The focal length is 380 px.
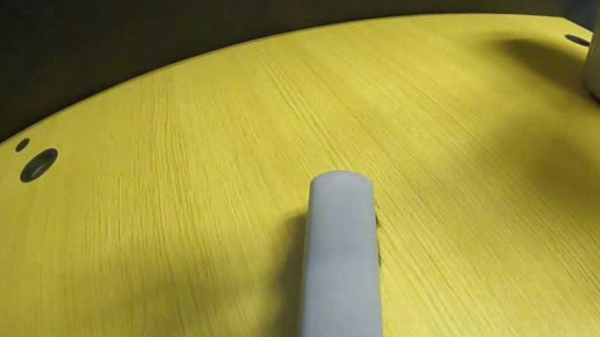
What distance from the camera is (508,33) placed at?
505 millimetres

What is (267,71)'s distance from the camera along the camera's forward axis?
419 millimetres

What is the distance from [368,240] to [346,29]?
1.399ft

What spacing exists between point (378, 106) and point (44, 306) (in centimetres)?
34.1

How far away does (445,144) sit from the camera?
29.6 cm

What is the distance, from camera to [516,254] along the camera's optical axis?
0.678ft

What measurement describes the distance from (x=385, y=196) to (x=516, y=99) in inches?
8.65

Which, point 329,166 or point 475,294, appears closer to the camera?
point 475,294

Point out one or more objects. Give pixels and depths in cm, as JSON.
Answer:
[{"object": "desktop", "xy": [157, 218], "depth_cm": 26.4}, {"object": "broom", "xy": [340, 300], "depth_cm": 14.3}]

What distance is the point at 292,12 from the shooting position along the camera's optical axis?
481mm

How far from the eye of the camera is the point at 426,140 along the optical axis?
0.986 feet

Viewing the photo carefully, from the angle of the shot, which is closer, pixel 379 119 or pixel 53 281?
pixel 53 281

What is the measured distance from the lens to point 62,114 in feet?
1.411

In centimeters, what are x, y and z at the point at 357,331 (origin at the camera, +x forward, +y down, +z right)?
(13.0, 7.1, 2.2)

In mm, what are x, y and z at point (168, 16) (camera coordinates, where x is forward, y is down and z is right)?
(414, -224, -164)

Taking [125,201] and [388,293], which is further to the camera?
[125,201]

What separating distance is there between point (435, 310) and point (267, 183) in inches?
6.17

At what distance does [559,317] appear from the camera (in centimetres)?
16.6
